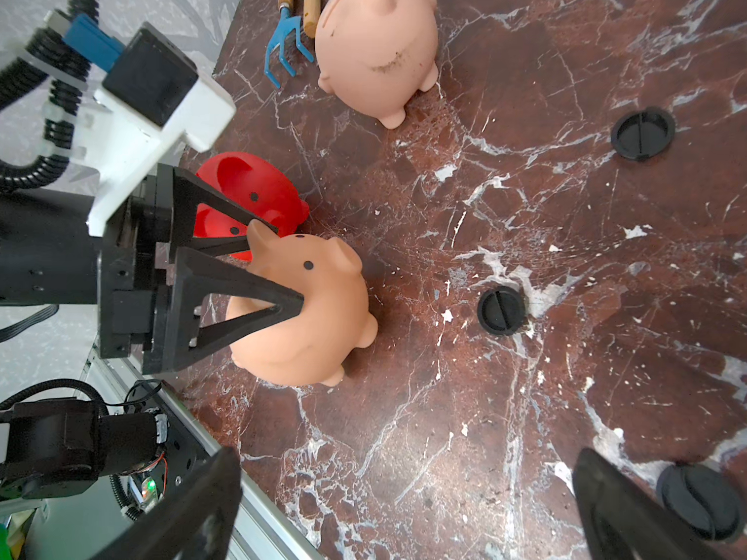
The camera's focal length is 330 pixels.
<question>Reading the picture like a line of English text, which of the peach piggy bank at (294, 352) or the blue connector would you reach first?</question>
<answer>the blue connector</answer>
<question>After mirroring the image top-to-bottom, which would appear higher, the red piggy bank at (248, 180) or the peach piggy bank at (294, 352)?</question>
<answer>the peach piggy bank</answer>
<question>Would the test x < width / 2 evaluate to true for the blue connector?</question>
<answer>yes</answer>
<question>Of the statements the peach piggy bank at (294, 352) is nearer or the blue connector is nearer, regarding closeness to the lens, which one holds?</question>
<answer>the blue connector is nearer</answer>
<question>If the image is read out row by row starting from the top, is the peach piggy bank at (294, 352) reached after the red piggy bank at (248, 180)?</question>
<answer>yes</answer>
